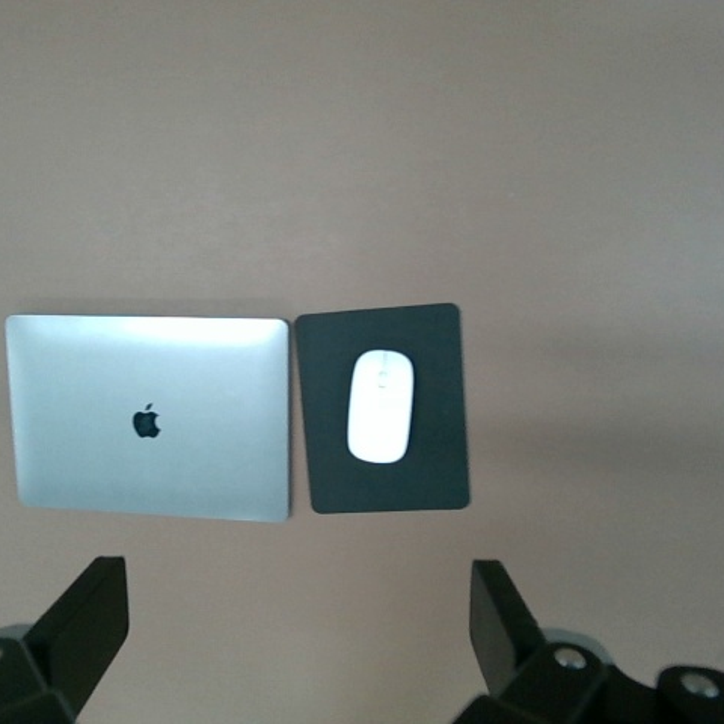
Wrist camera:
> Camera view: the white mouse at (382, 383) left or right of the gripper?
Right.
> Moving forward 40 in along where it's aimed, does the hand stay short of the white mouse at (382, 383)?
No.
